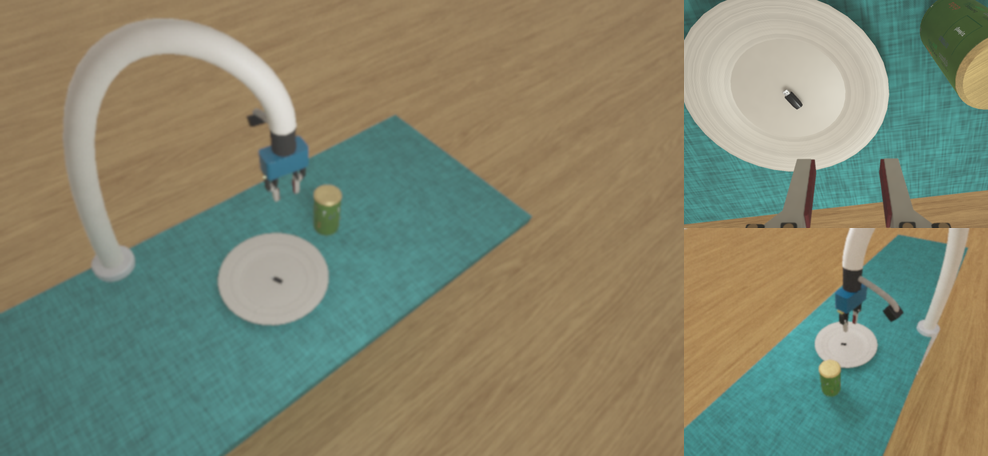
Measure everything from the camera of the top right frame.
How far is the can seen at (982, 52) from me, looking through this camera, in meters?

0.185

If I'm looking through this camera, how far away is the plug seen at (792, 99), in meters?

0.340

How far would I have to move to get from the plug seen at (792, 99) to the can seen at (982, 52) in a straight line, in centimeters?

22.2

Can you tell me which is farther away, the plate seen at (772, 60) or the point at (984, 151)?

point at (984, 151)

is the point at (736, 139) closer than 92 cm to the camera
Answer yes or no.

yes

